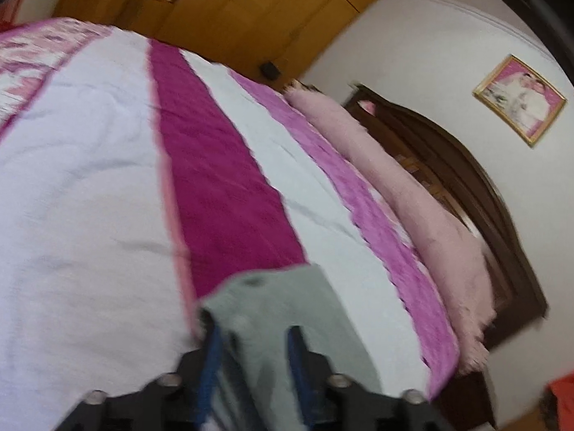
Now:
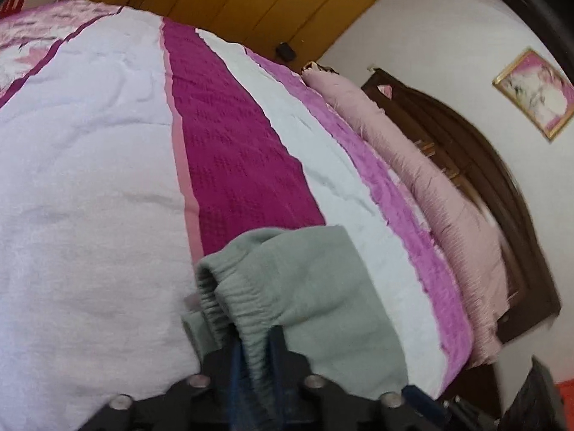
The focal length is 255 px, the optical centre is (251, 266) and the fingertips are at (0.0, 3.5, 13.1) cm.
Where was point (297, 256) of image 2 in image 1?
[283, 294]
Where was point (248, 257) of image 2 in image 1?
[241, 299]
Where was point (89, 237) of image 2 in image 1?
[92, 285]
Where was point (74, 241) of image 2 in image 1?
[78, 289]
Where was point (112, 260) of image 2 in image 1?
[114, 306]
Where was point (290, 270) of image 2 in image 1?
[279, 307]
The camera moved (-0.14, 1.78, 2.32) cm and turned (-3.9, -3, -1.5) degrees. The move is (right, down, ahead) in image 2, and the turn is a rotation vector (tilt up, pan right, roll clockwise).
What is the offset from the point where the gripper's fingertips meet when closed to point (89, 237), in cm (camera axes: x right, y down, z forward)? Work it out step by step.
In image 1: (92, 285)
Lens distortion: too large to triangulate
Depth ≈ 13.4 cm
Right of the camera ≈ -10.0 cm
Down from the camera ≈ -1.8 cm
From the fingertips = (right, down, depth) - fingertips = (-10.0, -1.8, 13.4) - (0.0, 3.5, 13.1) = (-10.0, -5.3, 0.3) cm
Between the fingers? no
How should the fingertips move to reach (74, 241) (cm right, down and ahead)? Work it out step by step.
In image 1: (78, 289)
Lens distortion: too large to triangulate
Depth ≈ 12.7 cm
Right of the camera ≈ -10.7 cm
Down from the camera ≈ -1.5 cm
From the fingertips = (right, down, depth) - fingertips = (-10.7, -1.5, 12.7) - (0.0, 3.5, 13.1) = (-10.7, -5.0, -0.4) cm
Between the fingers? no
